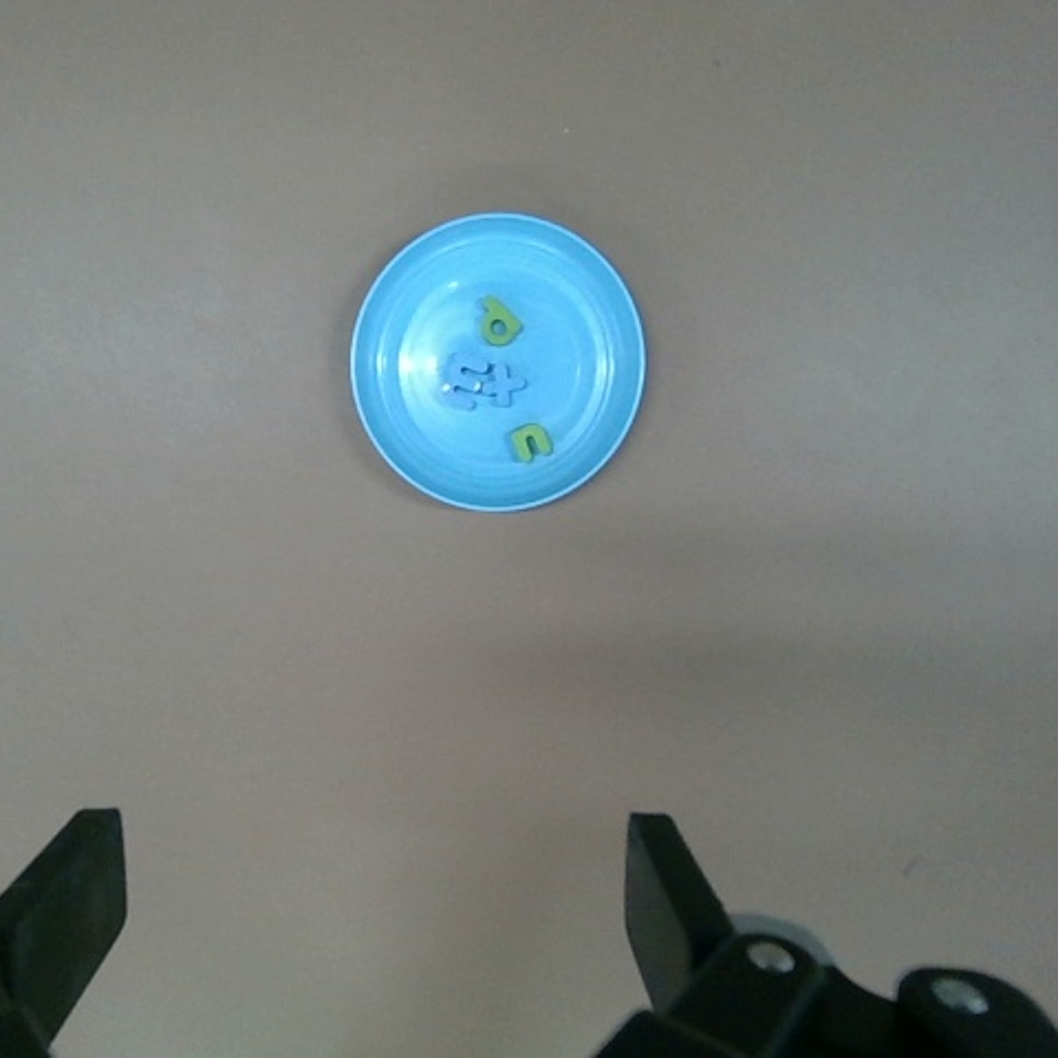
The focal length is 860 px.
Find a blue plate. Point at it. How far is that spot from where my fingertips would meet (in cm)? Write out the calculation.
Where the fingertips would meet: pixel (374, 861), depth ≈ 16.4 cm
Blue plate: pixel (497, 340), depth ≈ 59.4 cm
Ahead = object depth - fingertip depth = 59.4 - 16.4 = 43.0 cm
Right of the fingertips ≈ 5.8 cm
Down from the fingertips ≈ -20.0 cm
Distance = sqrt(ahead^2 + right^2 + down^2) = sqrt(43.0^2 + 5.8^2 + (-20.0)^2) = 47.8 cm
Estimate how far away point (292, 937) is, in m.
0.66
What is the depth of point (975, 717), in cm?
63.2
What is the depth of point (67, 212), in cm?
59.5
